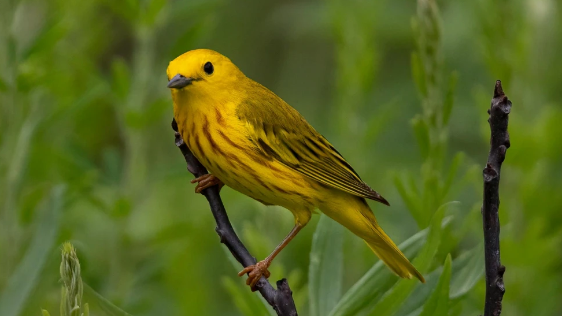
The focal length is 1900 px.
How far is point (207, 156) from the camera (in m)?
0.704
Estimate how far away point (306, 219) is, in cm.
73.0
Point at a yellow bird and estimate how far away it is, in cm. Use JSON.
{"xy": [269, 154], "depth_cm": 71.7}
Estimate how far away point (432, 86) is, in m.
0.730
